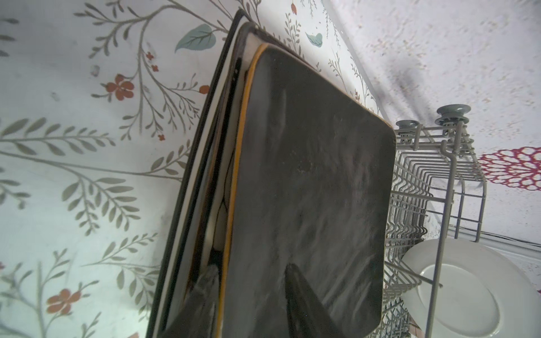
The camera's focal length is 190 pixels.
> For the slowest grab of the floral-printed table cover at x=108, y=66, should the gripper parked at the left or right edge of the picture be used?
right
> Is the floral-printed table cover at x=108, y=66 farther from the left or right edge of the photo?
right
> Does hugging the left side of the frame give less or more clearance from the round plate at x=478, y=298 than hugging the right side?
more
